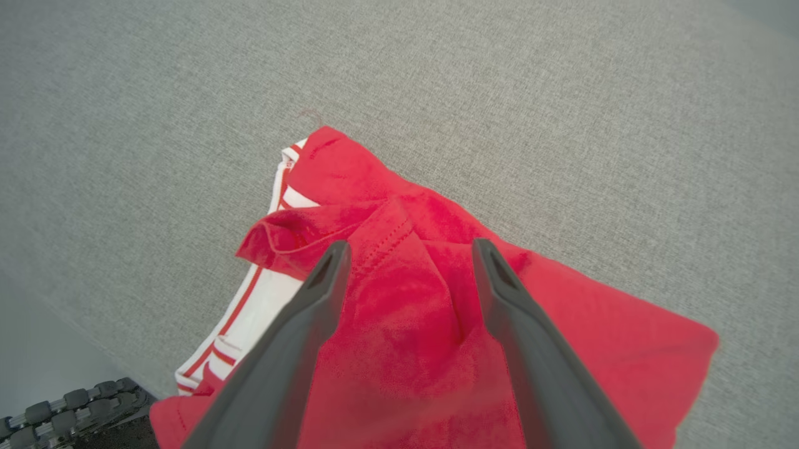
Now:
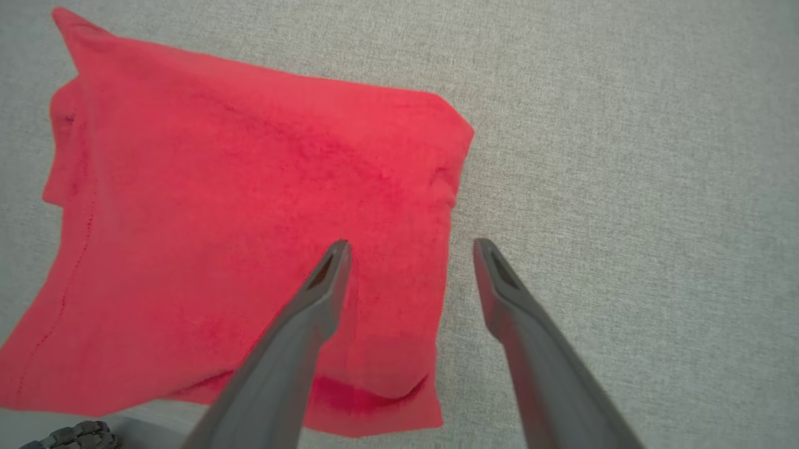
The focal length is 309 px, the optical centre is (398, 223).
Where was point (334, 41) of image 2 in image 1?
[545, 156]
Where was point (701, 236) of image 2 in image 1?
out of view
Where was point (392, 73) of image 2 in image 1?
[596, 209]
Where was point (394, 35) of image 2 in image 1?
[604, 168]
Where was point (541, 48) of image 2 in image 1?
[742, 223]
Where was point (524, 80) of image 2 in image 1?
[721, 254]
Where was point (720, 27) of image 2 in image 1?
out of view
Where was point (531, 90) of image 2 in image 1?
[726, 267]
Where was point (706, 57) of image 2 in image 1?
out of view
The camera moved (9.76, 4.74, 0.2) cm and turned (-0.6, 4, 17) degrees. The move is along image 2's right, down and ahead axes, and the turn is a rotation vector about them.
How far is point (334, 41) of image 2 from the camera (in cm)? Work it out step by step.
Match in image 1: (545, 156)
Lens distortion: small
With the camera's turn undone = (545, 156) rotated by (0.6, -4, -17) degrees = (495, 119)
Disparity in x = 495 - 334 = 161 px
Pixels from centre = 495 - 398 = 97 px
Depth = (focal length * move right - pixels from centre * move ahead) / disparity = (309 * 9.76 - 97 * 0.2) / 161 = (3015.84 - 19.4) / 161 = 2996.44 / 161 = 18.6 cm
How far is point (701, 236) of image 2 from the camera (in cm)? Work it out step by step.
Match in image 1: out of view, so can't triangulate
Estimated depth ≈ 16.3 cm
